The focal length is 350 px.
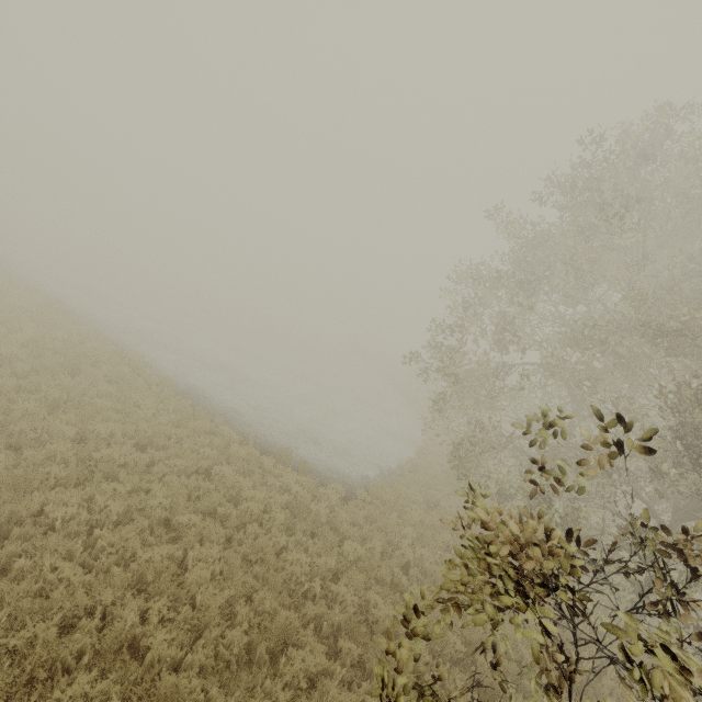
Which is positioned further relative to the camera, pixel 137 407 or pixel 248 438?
pixel 248 438

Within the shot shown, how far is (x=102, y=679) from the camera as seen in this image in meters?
4.67

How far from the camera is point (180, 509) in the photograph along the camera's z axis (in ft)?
24.4

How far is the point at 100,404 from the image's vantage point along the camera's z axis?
10164 mm

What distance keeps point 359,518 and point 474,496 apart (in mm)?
8137

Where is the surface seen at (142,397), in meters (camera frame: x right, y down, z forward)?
(-6.65, 1.48, 11.16)

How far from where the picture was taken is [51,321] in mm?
13922

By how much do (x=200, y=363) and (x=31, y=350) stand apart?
24.6 feet

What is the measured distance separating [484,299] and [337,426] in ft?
32.1

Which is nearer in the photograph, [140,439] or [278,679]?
[278,679]

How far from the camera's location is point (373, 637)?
2.46 m

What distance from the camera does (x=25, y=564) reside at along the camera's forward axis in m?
5.37

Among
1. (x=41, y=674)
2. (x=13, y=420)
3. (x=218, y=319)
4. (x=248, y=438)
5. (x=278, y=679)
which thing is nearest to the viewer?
(x=41, y=674)

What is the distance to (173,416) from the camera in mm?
11398

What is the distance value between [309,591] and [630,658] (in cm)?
707

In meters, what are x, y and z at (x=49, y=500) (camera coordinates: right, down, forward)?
(-5.60, 2.79, 6.53)

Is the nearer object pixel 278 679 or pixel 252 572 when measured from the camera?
pixel 278 679

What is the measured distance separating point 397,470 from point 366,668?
400 inches

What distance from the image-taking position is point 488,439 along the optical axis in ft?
45.2

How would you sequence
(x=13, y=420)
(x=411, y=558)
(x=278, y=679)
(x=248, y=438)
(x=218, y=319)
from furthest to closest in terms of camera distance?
(x=218, y=319), (x=248, y=438), (x=411, y=558), (x=13, y=420), (x=278, y=679)

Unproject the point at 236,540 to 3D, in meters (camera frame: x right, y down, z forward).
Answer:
(-2.40, 3.97, 7.36)
